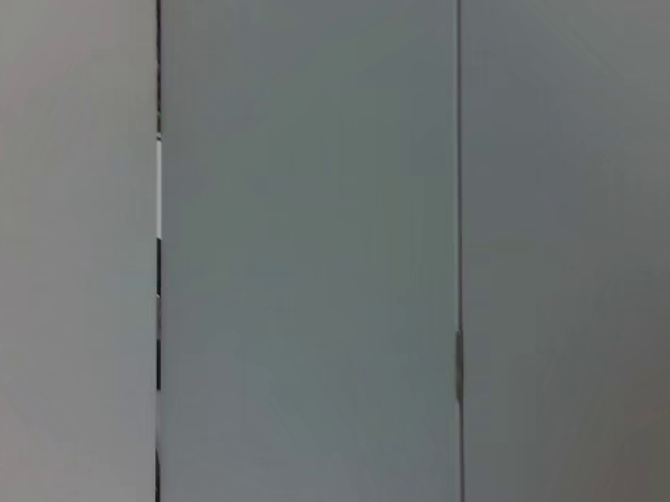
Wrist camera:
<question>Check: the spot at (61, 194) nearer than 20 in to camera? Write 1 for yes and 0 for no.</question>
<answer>0</answer>
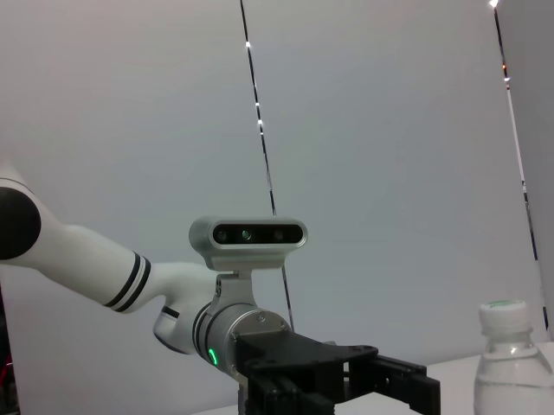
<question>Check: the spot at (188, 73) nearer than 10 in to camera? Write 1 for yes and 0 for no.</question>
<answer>0</answer>
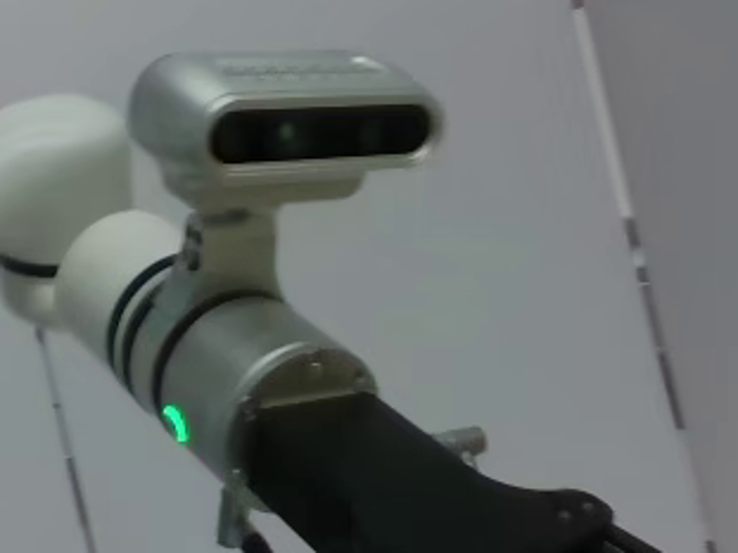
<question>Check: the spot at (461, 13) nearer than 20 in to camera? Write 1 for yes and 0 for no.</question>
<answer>0</answer>
